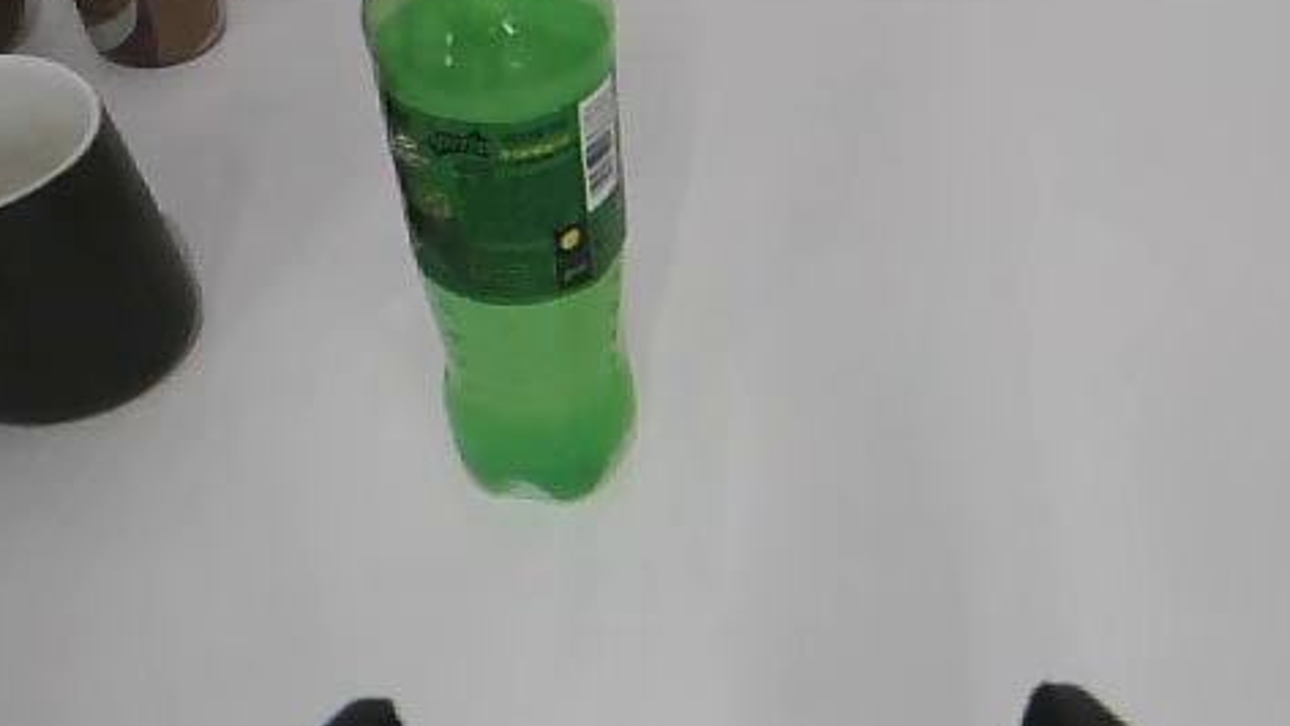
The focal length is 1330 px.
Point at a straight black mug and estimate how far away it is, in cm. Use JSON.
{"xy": [23, 249], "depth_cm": 37.5}
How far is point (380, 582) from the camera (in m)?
0.399
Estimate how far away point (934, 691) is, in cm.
38.0
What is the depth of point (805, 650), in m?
0.387
